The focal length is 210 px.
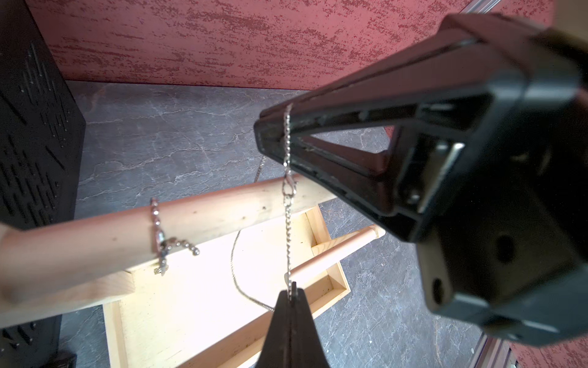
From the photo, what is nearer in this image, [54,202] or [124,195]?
[54,202]

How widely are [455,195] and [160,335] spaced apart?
1.025 feet

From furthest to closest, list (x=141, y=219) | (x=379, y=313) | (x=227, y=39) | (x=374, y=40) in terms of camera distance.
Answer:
(x=374, y=40) > (x=379, y=313) > (x=227, y=39) > (x=141, y=219)

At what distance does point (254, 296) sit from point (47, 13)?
16.16 inches

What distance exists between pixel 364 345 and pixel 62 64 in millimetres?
619

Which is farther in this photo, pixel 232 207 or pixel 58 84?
pixel 58 84

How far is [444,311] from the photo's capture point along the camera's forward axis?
65 millimetres

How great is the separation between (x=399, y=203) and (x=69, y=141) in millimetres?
333

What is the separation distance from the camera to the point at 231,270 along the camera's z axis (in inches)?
11.81

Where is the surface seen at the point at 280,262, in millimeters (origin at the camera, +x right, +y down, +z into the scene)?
(-18, 123, 340)

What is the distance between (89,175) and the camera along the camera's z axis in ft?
0.865

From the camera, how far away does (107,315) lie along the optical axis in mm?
203

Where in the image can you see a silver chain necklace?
(288,222)

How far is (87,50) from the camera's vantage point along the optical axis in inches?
11.12

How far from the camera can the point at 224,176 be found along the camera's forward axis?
1.146 ft

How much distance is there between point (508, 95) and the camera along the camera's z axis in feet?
0.152

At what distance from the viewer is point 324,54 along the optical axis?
18.16 inches

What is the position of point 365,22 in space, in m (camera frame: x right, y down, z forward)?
(0.153, -0.308, 0.424)

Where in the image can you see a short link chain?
[155, 222]
